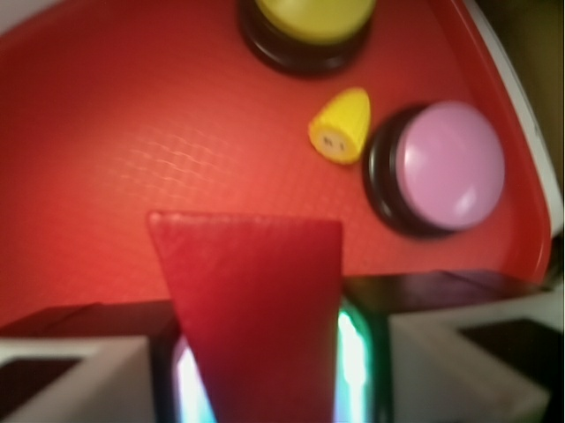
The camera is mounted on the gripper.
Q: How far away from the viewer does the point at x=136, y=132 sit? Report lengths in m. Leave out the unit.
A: 0.174
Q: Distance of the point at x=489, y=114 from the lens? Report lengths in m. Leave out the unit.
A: 0.199
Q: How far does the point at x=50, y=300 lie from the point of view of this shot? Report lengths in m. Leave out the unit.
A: 0.166
